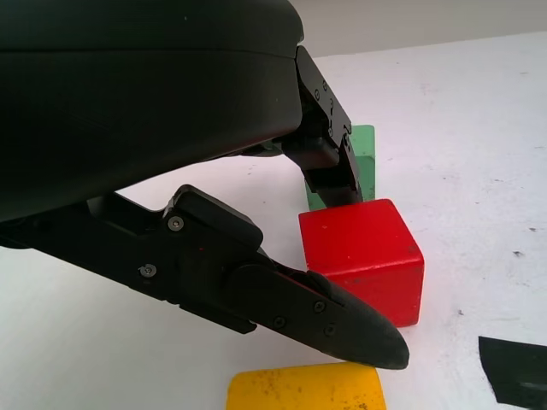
### Less than 50 in from the camera: is that where the point at column 325, row 55 is? Yes or no?
Yes

